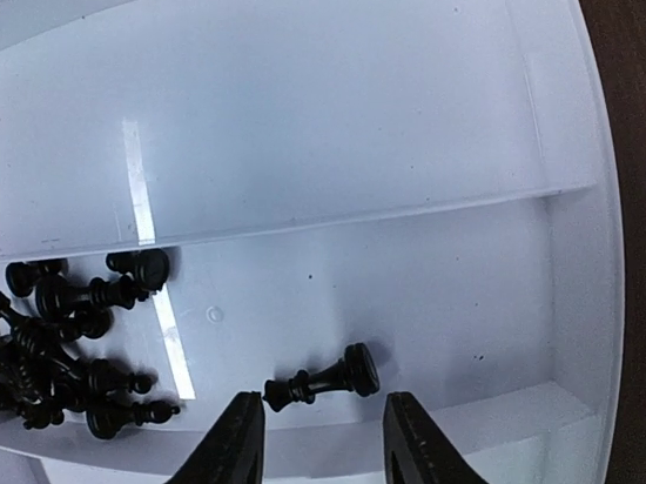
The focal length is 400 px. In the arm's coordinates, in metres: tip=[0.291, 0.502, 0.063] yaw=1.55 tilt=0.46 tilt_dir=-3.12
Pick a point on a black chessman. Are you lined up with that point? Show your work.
Black chessman: pixel (354, 372)
Where the gripper would land: (325, 365)
Error right in the image ≈ 0.010 m
Error up in the image ≈ -0.001 m
Image right, in the arm's axes = (cos(yaw), sin(yaw)) = (cos(1.55), sin(1.55)) = (0.021, 1.000)
Image up, in the arm's axes = (-sin(yaw), cos(yaw)) = (-1.000, 0.021)
Move = error right × image right + error up × image up = 0.010 × (0.021, 1.000) + (-0.001) × (-1.000, 0.021) = (0.001, 0.010) m
Target = tip + move = (0.291, 0.502) + (0.001, 0.010) = (0.292, 0.512) m
Distance to move = √(0.001² + 0.010²) = 0.010 m
Lined up (within 0.02 m)? 0.010 < 0.02, so yes
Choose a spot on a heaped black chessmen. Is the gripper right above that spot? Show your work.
Heaped black chessmen: pixel (22, 274)
Where the gripper would land: (325, 365)
Error right in the image ≈ -0.122 m
Error up in the image ≈ 0.028 m
Image right, in the arm's axes = (cos(yaw), sin(yaw)) = (cos(1.55), sin(1.55)) = (0.021, 1.000)
Image up, in the arm's axes = (-sin(yaw), cos(yaw)) = (-1.000, 0.021)
Move = error right × image right + error up × image up = -0.122 × (0.021, 1.000) + 0.028 × (-1.000, 0.021) = (-0.031, -0.121) m
Target = tip + move = (0.291, 0.502) + (-0.031, -0.121) = (0.260, 0.381) m
Distance to move = √((-0.031)² + (-0.121)²) = 0.125 m
Lined up (within 0.02 m)? 0.125 ≥ 0.02, so no
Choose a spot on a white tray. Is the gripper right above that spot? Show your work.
White tray: pixel (349, 115)
Where the gripper would land: (325, 365)
Error right in the image ≈ 0.010 m
Error up in the image ≈ 0.086 m
Image right, in the arm's axes = (cos(yaw), sin(yaw)) = (cos(1.55), sin(1.55)) = (0.021, 1.000)
Image up, in the arm's axes = (-sin(yaw), cos(yaw)) = (-1.000, 0.021)
Move = error right × image right + error up × image up = 0.010 × (0.021, 1.000) + 0.086 × (-1.000, 0.021) = (-0.086, 0.012) m
Target = tip + move = (0.291, 0.502) + (-0.086, 0.012) = (0.205, 0.514) m
Distance to move = √((-0.086)² + 0.012²) = 0.087 m
Lined up (within 0.02 m)? 0.087 ≥ 0.02, so no
